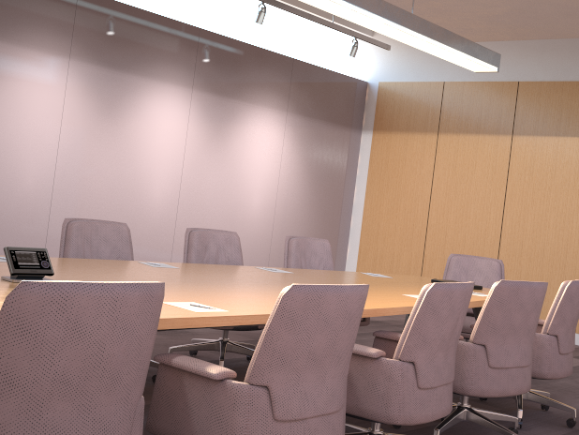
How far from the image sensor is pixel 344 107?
11305 mm

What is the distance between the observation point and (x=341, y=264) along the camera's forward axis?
11.6 metres

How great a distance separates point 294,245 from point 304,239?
0.15 meters

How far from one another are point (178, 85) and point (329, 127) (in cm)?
260

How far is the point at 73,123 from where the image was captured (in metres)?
8.32

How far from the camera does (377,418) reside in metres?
3.59

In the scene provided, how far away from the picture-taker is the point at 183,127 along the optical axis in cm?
932

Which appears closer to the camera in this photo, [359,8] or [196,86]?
[359,8]

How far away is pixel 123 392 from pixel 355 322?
0.98m

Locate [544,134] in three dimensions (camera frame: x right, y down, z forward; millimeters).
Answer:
(3055, -991, 9734)

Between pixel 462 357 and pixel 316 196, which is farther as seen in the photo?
pixel 316 196

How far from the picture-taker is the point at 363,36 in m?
9.43

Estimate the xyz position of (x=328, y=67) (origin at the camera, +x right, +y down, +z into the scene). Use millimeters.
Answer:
(541, -2089, 11479)

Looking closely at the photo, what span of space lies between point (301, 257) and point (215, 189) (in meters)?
3.24

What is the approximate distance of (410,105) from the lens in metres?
11.1

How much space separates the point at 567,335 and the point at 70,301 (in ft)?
12.6

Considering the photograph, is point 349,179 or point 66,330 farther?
point 349,179

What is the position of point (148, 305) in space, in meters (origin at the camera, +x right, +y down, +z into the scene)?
(-0.39, 0.24, 2.35)

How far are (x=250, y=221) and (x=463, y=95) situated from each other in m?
3.17

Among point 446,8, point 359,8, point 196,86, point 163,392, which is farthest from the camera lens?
point 196,86

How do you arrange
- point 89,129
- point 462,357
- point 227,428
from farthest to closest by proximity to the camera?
point 89,129 > point 462,357 > point 227,428

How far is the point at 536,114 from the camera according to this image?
9.83m

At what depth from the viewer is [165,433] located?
3019 mm
